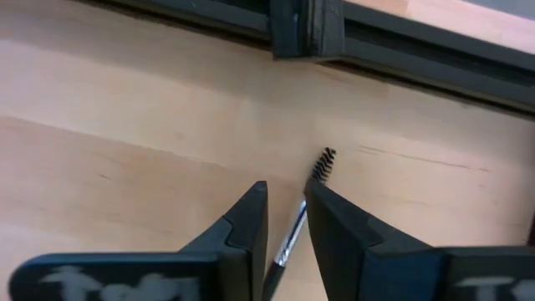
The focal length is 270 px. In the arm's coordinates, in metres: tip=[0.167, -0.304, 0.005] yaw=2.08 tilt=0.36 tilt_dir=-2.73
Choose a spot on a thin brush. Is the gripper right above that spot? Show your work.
Thin brush: pixel (322, 168)
Where the gripper would land: (286, 186)
Error right in the picture ≈ 0.017 m
Error up in the picture ≈ 0.008 m
Picture right, in the arm's axes = (cos(yaw), sin(yaw)) = (cos(2.08), sin(2.08)) = (-0.487, 0.873)
Picture up, in the arm's axes = (-sin(yaw), cos(yaw)) = (-0.873, -0.487)
Move = error right × picture right + error up × picture up = 0.017 × (-0.487, 0.873) + 0.008 × (-0.873, -0.487) = (-0.015, 0.011) m
New position = tip + move = (0.167, -0.304) + (-0.015, 0.011) = (0.152, -0.293) m
Distance to move = √((-0.015)² + 0.011²) = 0.019 m
Lined up (within 0.02 m)? 0.019 < 0.02, so yes
